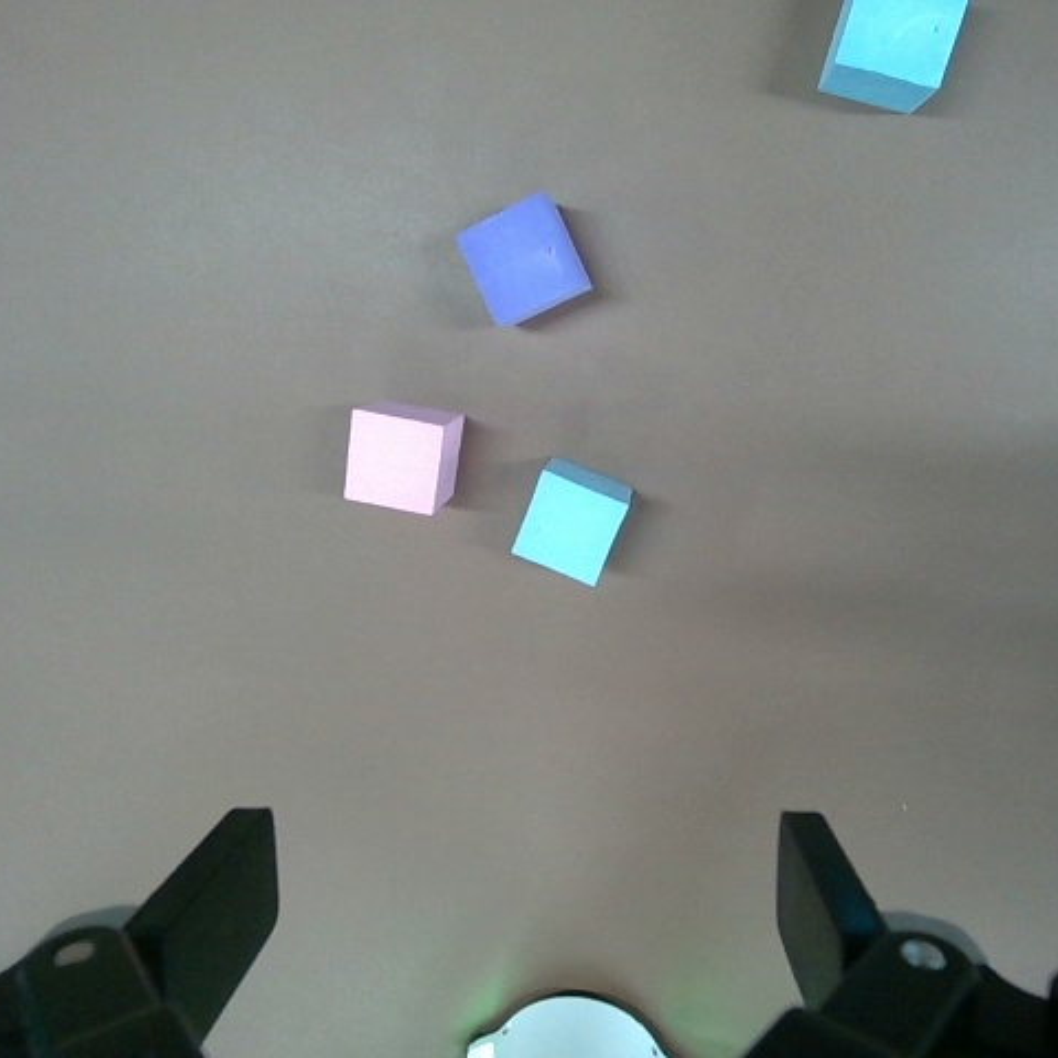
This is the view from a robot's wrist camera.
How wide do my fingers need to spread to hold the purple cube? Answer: 6 cm
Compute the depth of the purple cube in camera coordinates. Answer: 52 cm
